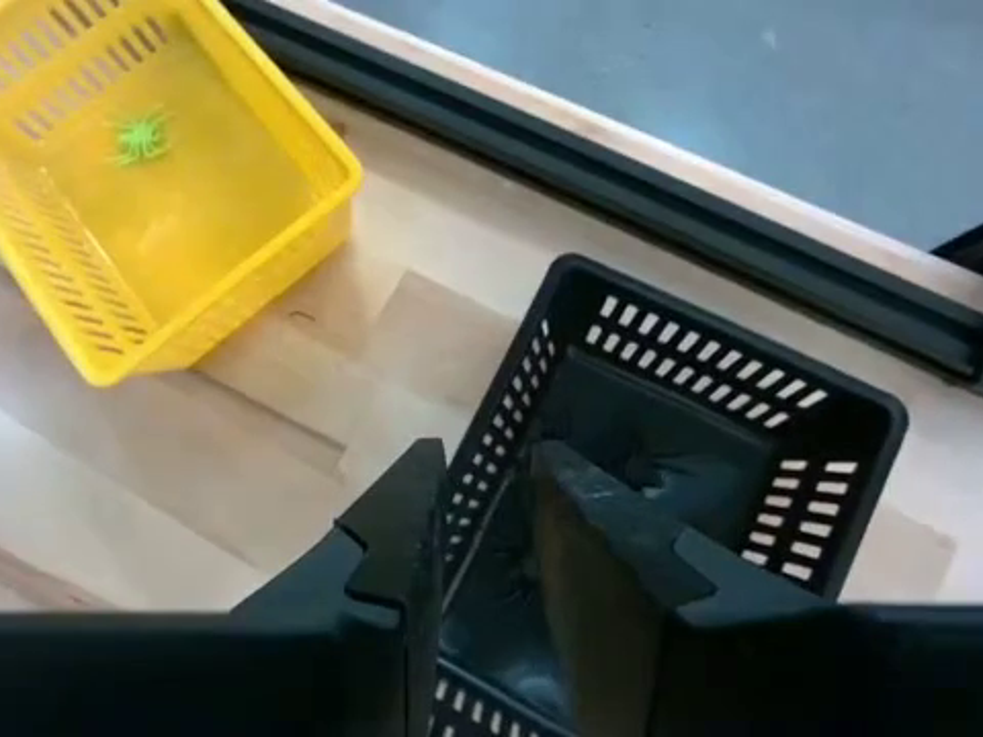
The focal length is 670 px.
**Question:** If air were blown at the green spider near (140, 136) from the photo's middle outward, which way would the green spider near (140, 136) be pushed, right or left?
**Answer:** left

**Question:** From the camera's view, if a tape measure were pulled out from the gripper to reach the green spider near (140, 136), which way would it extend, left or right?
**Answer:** left

